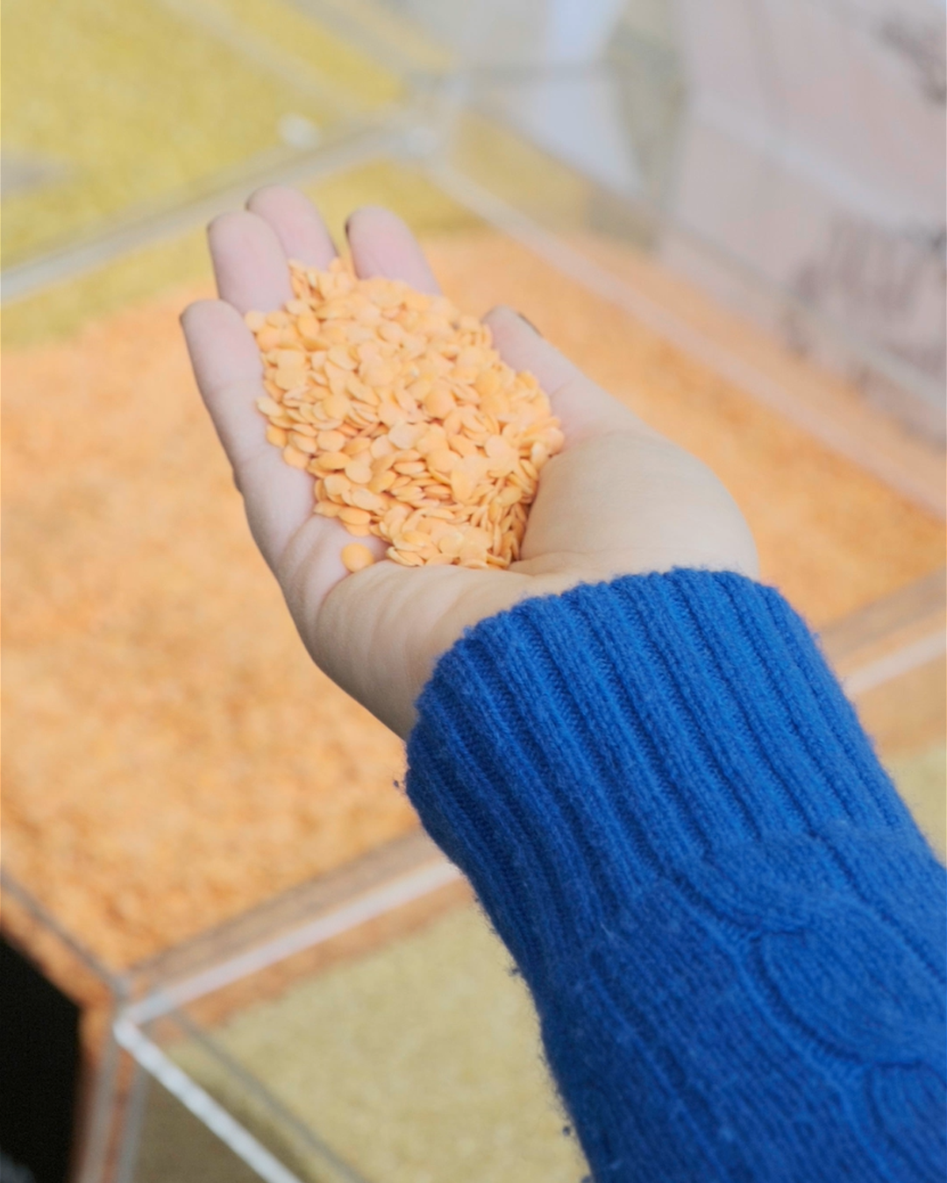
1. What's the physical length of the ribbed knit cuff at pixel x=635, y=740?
9 cm
